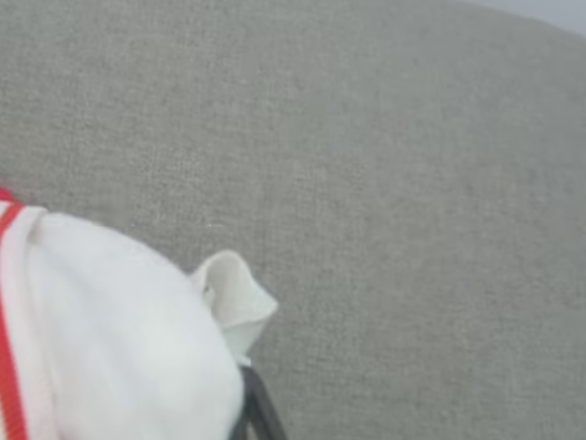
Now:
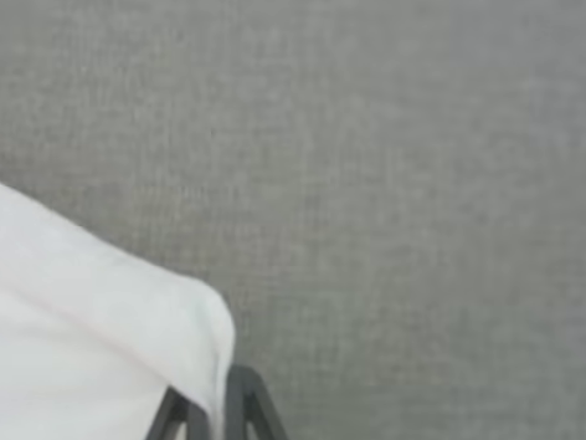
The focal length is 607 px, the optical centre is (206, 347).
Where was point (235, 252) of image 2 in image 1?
[200, 263]
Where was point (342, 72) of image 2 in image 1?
[285, 142]
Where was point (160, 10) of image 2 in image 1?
[149, 80]
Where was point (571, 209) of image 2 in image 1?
[449, 257]
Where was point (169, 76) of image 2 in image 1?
[154, 129]
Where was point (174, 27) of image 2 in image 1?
[159, 94]
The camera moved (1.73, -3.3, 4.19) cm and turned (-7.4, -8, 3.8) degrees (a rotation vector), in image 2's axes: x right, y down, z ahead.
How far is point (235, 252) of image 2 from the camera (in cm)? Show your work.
Match in image 1: (200, 263)
Lens distortion: small
With the camera's turn undone = (200, 263) rotated by (7.4, 8, -3.8) degrees = (278, 178)
Disparity in y = 178 - 252 = -74 px
Pixels from centre = 178 - 347 = -169 px
Depth = (focal length × move down - pixels from centre × move ahead) / disparity = (607 × (-3.3) - (-169) × 4.19) / (-74) = (-2003.1 - (-708.11)) / (-74) = -1294.99 / (-74) = 17.5 cm
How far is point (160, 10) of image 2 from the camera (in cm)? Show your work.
Match in image 1: (149, 80)
Lens distortion: small
With the camera's turn undone = (149, 80) rotated by (7.4, 8, -3.8) degrees = (212, -16)
Disparity in x = 212 - 160 = 52 px
Pixels from centre = 212 - 206 = 6 px
Depth = (focal length × move right - pixels from centre × move ahead) / disparity = (607 × 1.73 - 6 × 4.19) / 52 = (1050.11 - 25.14) / 52 = 1024.97 / 52 = 19.7 cm
